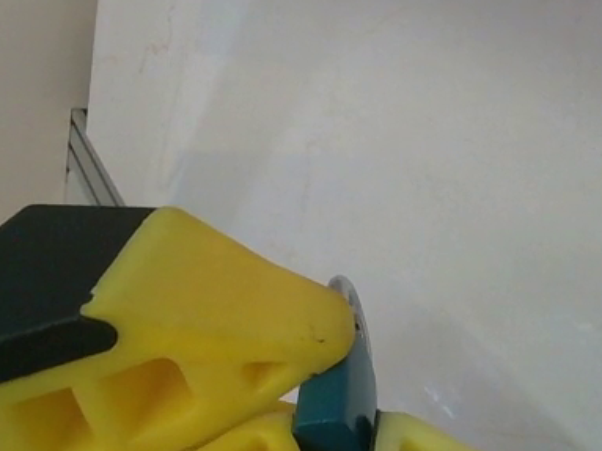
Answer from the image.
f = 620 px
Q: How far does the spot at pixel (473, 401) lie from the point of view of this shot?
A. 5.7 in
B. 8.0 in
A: B.
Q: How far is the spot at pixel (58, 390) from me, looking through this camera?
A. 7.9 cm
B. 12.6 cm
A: A.
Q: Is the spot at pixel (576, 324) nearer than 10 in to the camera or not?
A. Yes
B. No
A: A.
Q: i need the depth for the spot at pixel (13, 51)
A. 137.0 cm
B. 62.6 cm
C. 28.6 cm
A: B.
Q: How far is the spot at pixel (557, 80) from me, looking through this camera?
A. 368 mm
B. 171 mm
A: B.
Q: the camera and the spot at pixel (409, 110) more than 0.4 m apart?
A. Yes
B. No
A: B.
